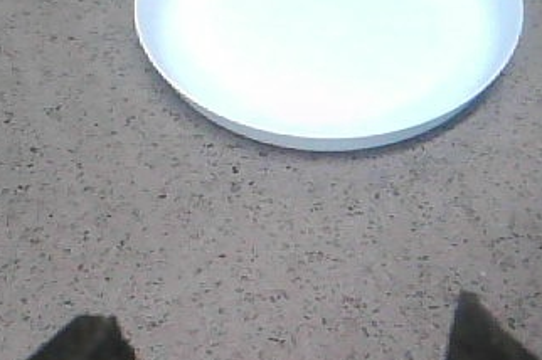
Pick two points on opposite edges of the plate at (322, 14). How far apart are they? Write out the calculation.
True span ≈ 17.9 cm
Edges: (135, 16), (522, 16)
Span in the image = 522 - 135 = 387 px
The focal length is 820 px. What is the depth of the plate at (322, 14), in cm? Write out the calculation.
Distance = focal length * true span / span in the image = 820 * 17.9 / 387 = 37.9 cm
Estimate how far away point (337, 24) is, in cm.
40.1
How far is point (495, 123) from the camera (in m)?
0.365
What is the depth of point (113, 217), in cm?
33.9
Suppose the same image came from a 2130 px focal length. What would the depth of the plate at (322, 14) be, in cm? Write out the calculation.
Distance = focal length * true span / span in the image = 2130 * 17.9 / 387 = 98.5 cm
